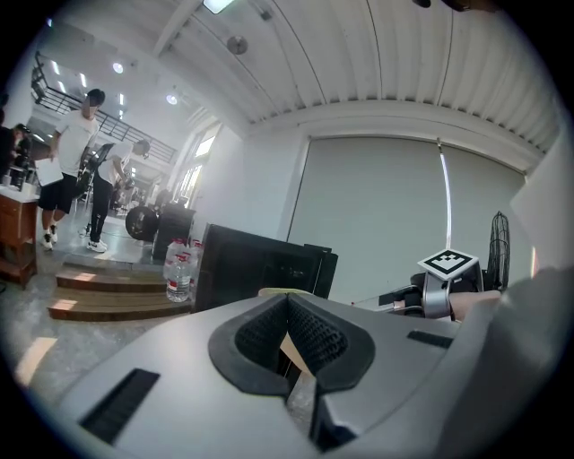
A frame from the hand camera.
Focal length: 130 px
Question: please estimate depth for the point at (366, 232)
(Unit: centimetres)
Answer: The depth is 140.9 centimetres.

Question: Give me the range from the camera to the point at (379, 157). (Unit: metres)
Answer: About 1.490 metres.

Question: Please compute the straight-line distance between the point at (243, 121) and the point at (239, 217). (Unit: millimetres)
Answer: That's roughly 1975 millimetres.

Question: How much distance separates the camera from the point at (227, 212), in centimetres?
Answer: Depth: 218.7 centimetres.

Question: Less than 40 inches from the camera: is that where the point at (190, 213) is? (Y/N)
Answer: N.

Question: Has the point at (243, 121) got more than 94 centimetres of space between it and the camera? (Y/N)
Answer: Y.

